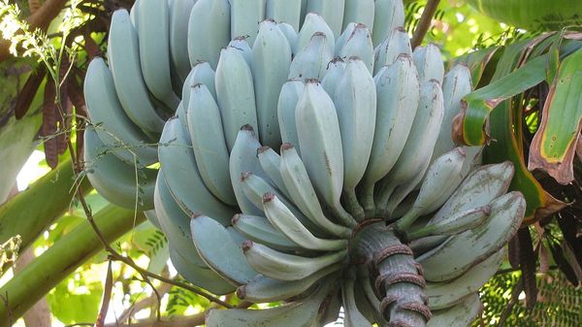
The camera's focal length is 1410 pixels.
From the viewpoint of this photo, the unripe banana at pixel (355, 127) is 1.32 m away.
In reality, the unripe banana at pixel (355, 127) is 0.03 m wide.
